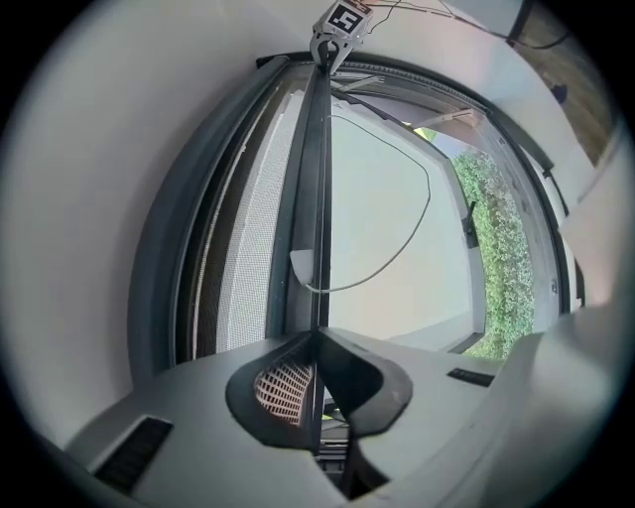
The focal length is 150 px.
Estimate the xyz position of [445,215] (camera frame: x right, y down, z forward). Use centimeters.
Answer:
(46.3, -13.5, 43.7)

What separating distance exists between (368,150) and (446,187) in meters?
0.434

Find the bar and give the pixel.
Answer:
(316, 180)

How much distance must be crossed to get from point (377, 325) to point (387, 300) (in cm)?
5.5

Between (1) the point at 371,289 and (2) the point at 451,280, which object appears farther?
(2) the point at 451,280

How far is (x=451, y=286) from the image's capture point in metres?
0.368

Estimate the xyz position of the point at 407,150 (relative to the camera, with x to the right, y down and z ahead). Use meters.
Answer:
(0.340, -0.392, 0.455)

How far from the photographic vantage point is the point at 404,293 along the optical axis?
0.958 ft

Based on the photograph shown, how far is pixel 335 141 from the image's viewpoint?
0.343 metres

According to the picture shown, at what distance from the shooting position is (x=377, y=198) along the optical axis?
1.095ft

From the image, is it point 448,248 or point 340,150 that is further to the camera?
point 448,248

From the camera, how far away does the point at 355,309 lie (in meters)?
0.243

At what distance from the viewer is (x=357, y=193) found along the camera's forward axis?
0.318 meters

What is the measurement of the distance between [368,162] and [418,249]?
0.874 ft

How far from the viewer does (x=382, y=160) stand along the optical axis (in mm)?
383

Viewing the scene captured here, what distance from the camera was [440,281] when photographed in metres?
0.348

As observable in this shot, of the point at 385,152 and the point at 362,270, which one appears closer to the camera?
the point at 362,270

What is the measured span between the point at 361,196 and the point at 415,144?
485 millimetres
